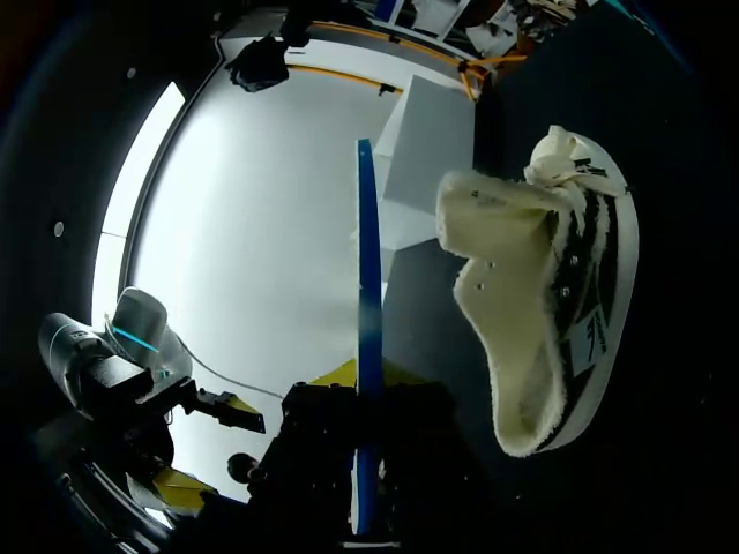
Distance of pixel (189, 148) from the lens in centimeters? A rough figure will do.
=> 131 centimetres
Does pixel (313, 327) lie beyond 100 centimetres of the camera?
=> Yes
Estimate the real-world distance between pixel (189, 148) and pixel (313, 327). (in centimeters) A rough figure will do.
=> 168 centimetres
